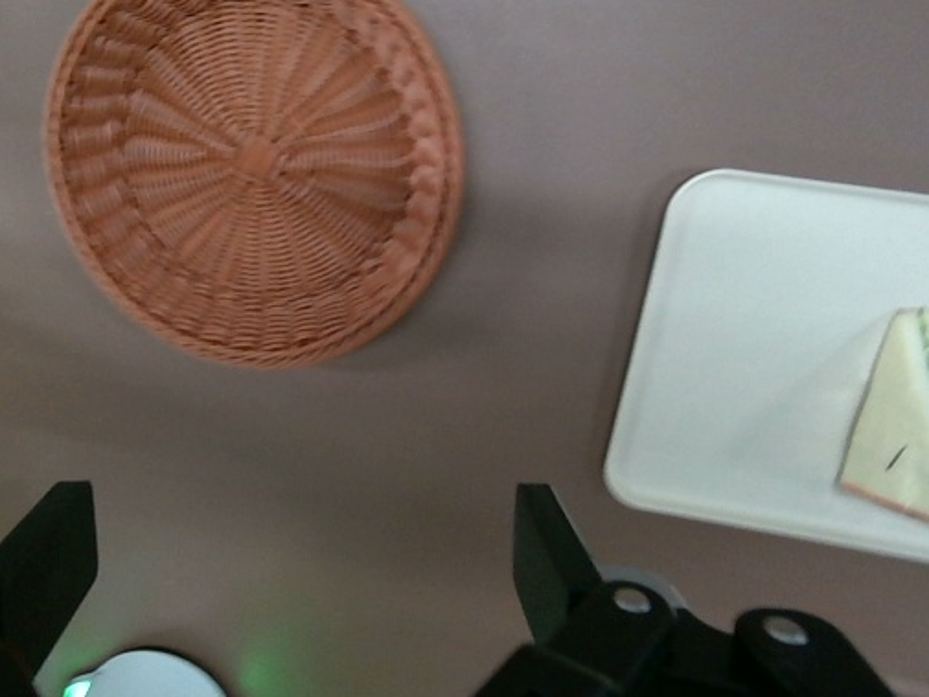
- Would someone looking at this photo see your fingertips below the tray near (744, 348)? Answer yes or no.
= Yes.
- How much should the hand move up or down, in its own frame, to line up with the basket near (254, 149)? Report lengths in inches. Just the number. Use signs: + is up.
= 3.0
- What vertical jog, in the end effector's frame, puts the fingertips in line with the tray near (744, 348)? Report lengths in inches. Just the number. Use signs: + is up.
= -2.5
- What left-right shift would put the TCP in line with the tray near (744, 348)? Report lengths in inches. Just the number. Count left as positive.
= -11.3
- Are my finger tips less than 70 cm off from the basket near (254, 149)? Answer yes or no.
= Yes.
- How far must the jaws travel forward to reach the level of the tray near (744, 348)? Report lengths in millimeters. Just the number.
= 338
